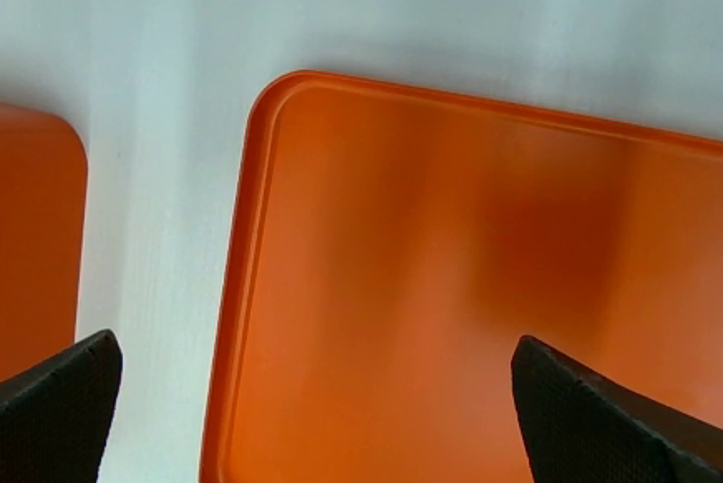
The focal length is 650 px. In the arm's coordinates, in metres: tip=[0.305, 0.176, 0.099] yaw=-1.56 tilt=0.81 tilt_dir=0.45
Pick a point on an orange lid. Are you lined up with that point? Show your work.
Orange lid: at (420, 228)
Where the gripper would land, going straight down: (414, 291)
Offset right in the image ≈ 0.001 m
Offset up in the image ≈ 0.022 m
Image right, in the arm's axes = (cos(yaw), sin(yaw)) = (cos(-1.56), sin(-1.56)) = (0.011, -1.000)
Image up, in the arm's axes = (-sin(yaw), cos(yaw)) = (1.000, 0.011)
Move = offset right × image right + offset up × image up = 0.001 × (0.011, -1.000) + 0.022 × (1.000, 0.011) = (0.022, -0.001) m
New position = tip + move = (0.305, 0.176) + (0.022, -0.001) = (0.327, 0.175) m
Length of the move = √(0.022² + (-0.001)²) = 0.022 m
Lined up (within 0.02 m)? 0.022 ≥ 0.02, so no
